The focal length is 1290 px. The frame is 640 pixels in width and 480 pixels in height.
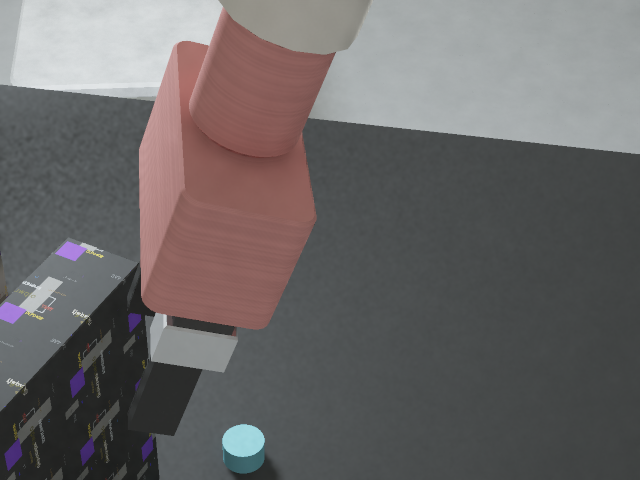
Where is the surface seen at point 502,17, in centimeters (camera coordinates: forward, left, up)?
(328.3, -46.5, 56.6)

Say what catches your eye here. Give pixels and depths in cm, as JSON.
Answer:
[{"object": "cap", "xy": [243, 448], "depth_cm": 98.3}]

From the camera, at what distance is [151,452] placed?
0.95 meters

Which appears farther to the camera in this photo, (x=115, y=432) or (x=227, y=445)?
(x=227, y=445)

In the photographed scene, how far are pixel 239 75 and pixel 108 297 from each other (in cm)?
38.3

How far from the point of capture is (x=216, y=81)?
0.47m

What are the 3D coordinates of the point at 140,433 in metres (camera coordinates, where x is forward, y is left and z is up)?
(0.924, 0.129, -0.139)

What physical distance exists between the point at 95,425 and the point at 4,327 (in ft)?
0.34

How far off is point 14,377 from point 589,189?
0.69 meters

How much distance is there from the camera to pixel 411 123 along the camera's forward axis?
291.9cm

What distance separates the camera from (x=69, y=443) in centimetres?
82.9

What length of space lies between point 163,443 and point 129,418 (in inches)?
18.58

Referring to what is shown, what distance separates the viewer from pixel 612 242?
120.9 cm

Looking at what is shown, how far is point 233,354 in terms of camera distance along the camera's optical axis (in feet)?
3.56

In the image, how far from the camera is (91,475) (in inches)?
34.36

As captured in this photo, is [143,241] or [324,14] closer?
[324,14]

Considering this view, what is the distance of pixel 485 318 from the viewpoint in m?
1.13

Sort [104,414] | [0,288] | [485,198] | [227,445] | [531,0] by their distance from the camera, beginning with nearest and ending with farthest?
[104,414]
[227,445]
[0,288]
[485,198]
[531,0]
